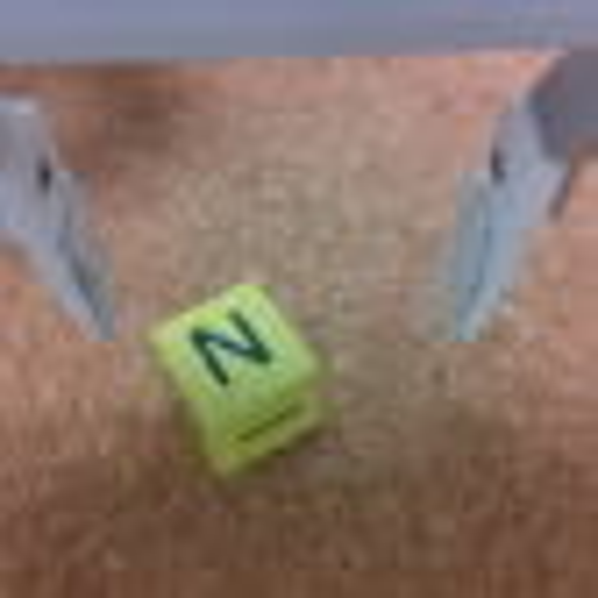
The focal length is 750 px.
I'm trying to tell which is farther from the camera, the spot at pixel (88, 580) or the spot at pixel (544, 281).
The spot at pixel (544, 281) is farther.
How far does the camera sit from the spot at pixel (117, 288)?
I'd say 255 millimetres.
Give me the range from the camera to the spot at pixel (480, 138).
Depth: 297 millimetres.
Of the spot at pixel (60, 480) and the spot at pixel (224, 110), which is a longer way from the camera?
the spot at pixel (224, 110)
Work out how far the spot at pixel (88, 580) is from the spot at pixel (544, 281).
Somewhere around 170 millimetres.
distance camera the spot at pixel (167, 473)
Depth: 217 millimetres.
